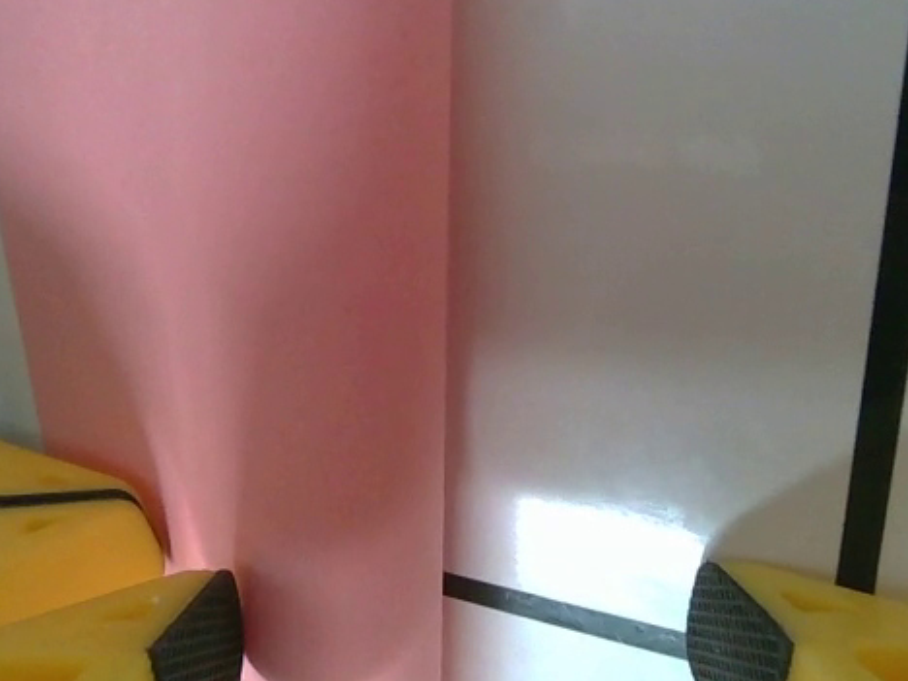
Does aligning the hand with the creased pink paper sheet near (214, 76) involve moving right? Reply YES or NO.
NO
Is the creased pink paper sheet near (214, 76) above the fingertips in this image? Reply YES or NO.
YES
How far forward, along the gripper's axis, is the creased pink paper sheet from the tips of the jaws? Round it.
3 cm
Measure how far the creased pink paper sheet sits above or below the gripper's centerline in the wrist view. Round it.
up: 6 cm
